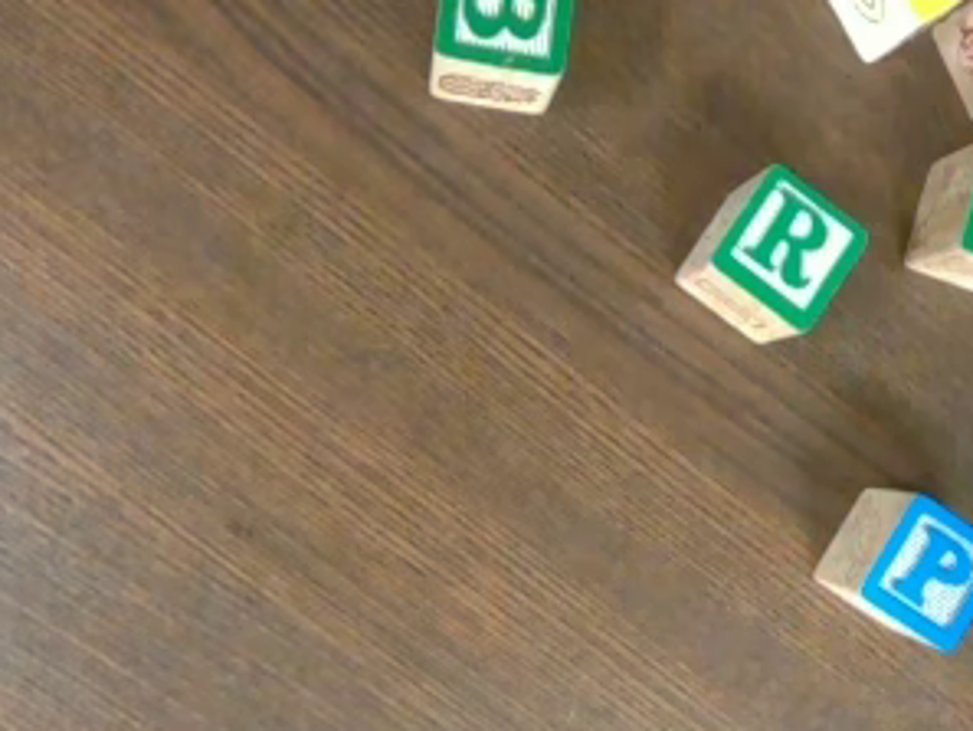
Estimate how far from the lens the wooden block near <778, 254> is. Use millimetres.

It's about 254 mm away.

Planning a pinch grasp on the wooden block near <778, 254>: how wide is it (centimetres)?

Roughly 3.4 cm.

